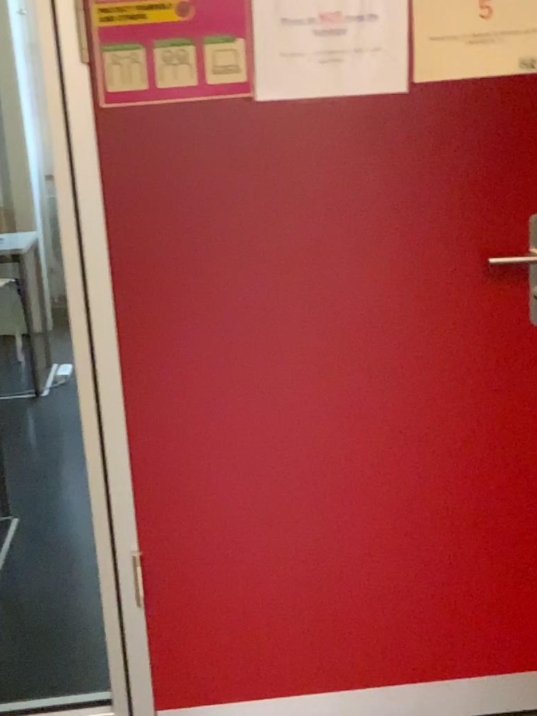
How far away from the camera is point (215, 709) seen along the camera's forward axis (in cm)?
247

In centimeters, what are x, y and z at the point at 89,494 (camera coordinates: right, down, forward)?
(-37, 28, 231)

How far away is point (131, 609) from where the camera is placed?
7.81 ft

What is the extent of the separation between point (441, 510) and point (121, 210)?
3.07ft

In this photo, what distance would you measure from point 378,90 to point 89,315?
723 mm

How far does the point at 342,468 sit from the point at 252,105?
774 millimetres

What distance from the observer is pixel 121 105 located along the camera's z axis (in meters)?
2.13

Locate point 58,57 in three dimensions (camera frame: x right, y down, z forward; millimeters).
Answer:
(-399, -569, 2092)

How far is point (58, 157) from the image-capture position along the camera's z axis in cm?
215

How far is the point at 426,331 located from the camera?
7.60 ft

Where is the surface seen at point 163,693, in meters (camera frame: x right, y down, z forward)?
(-0.23, 0.74, 2.45)

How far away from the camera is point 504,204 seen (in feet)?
7.44

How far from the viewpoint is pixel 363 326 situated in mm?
2295

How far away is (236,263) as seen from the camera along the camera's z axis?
7.33 feet

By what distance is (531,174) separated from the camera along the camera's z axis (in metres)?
2.25
